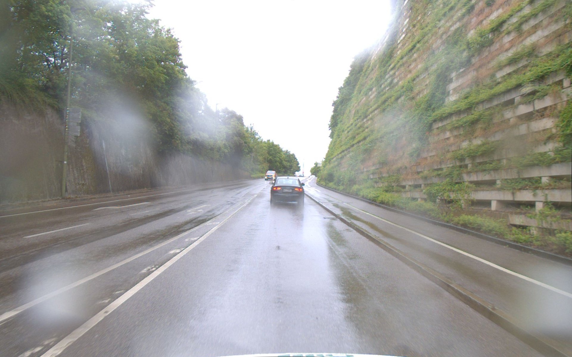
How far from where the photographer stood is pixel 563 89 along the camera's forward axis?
38.6 ft

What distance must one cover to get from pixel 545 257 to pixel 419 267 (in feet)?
8.53

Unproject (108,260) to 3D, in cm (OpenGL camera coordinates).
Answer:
(-316, -141, -835)

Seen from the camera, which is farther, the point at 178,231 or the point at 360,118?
the point at 360,118

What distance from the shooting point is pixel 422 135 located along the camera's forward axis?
22453 millimetres

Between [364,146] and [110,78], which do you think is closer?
[110,78]

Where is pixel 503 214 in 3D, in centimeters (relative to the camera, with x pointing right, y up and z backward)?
(591, -102, -1334)

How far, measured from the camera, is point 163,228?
43.8ft

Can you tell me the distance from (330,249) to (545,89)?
22.9 feet

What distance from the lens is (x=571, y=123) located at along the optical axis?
10937 millimetres

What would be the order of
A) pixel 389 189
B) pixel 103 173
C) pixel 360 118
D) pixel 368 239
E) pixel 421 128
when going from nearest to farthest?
pixel 368 239, pixel 421 128, pixel 103 173, pixel 389 189, pixel 360 118

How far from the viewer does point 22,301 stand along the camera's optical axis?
5683 mm

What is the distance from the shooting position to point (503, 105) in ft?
49.2

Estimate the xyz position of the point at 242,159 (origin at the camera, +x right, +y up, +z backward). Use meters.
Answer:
(-6.90, 2.15, -68.57)

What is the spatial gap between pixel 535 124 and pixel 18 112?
714 inches

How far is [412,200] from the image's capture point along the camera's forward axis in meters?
21.3

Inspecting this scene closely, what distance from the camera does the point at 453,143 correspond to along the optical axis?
18450 mm

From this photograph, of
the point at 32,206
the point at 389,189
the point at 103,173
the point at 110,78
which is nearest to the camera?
the point at 32,206

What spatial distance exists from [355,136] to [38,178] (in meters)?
31.7

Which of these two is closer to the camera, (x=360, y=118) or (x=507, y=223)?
(x=507, y=223)

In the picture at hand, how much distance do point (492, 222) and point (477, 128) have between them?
5.42m

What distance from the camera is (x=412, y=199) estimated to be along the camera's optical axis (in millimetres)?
22040

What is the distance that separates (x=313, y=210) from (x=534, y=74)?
10967 mm
